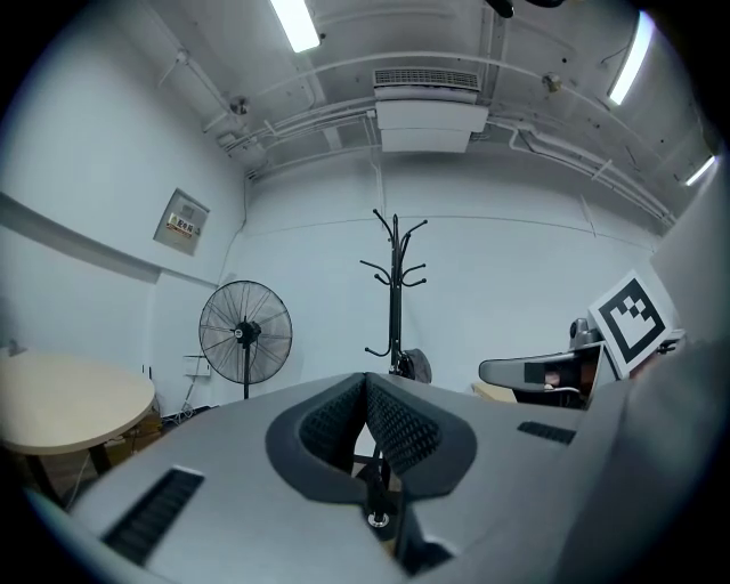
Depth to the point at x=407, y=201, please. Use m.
About 1.62 meters.
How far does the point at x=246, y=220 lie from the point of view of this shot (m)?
About 2.03 meters.
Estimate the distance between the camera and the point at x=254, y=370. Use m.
About 1.20 meters.
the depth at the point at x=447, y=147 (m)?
About 1.43 meters.
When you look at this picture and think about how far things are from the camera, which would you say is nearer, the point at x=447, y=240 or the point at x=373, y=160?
The point at x=447, y=240.
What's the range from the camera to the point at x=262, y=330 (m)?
About 1.30 meters.
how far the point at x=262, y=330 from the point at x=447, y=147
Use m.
About 2.52 meters.
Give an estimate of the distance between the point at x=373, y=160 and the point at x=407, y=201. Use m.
About 0.72 meters.
